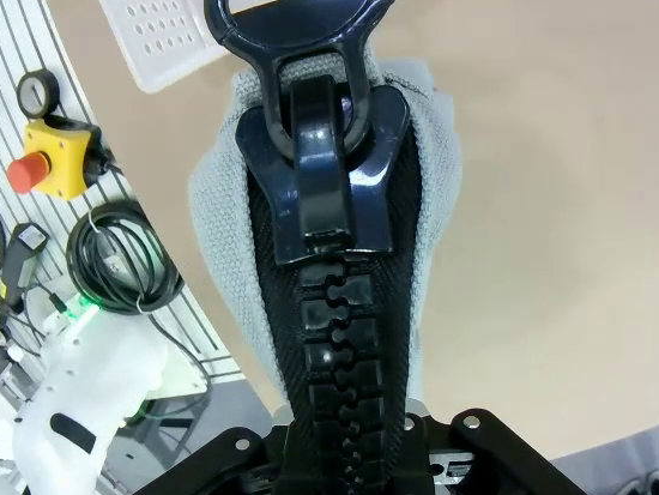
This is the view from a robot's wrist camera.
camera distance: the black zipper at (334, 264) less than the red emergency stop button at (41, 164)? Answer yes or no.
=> yes
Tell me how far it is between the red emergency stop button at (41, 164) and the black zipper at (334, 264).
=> Measured point to point, the red emergency stop button at (41, 164) and the black zipper at (334, 264) are 442 mm apart.
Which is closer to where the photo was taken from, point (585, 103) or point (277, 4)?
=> Out of point (585, 103) and point (277, 4), closest to the camera is point (277, 4).
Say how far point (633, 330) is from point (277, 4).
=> The 3D distance between point (633, 330) and point (277, 4) comes to 393 mm.
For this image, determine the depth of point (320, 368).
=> Relative to the camera, point (320, 368) sits at a depth of 75 mm.
